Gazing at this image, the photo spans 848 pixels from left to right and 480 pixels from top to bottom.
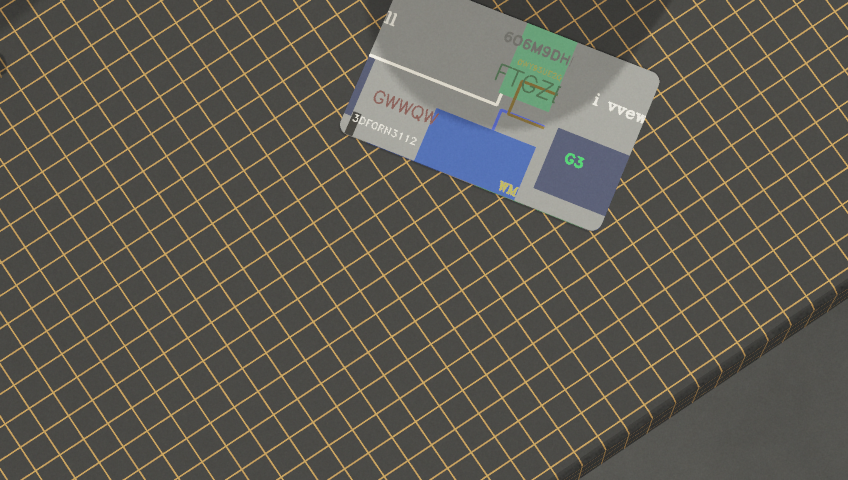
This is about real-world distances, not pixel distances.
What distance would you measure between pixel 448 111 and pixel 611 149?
0.051 m

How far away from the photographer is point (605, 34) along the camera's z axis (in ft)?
3.306

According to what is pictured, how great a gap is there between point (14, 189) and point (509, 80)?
0.155 meters

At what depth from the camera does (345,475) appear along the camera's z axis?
976 mm

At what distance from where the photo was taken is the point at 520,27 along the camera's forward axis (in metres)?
1.007

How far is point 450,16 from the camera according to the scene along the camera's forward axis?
1.008m

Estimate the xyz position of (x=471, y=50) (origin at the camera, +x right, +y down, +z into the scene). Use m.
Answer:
(0.015, -0.058, 1.006)

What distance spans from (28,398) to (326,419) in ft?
0.295

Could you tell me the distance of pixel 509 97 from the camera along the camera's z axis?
3.288 ft

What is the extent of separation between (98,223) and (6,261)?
3.0 centimetres

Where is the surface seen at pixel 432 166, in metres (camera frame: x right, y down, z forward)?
(0.003, -0.022, 0.997)

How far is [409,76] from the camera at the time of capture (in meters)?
1.004

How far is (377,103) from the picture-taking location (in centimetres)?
100.2

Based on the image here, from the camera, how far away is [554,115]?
1.001 meters
